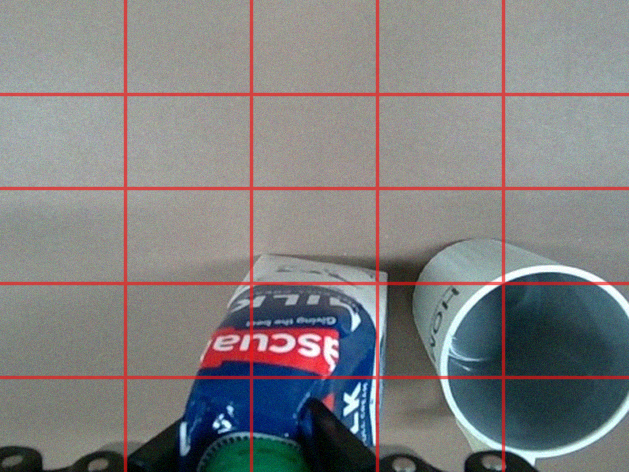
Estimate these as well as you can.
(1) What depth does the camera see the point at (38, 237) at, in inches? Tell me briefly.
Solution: Looks like 12.4 in.
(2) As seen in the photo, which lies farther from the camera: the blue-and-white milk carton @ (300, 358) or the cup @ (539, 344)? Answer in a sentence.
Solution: It would be the cup.
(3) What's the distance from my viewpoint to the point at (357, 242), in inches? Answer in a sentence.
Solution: It's about 12.2 in away.
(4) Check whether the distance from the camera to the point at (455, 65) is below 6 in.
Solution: No
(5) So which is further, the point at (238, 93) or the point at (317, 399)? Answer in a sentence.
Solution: I'd go with the point at (238, 93).
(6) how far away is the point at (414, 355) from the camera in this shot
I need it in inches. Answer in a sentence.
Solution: That's 12.5 in.
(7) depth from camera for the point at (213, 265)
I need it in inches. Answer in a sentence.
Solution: That's 12.4 in.
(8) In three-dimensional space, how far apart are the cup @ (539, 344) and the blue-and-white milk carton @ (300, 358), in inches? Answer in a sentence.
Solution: I get 7.9 in.
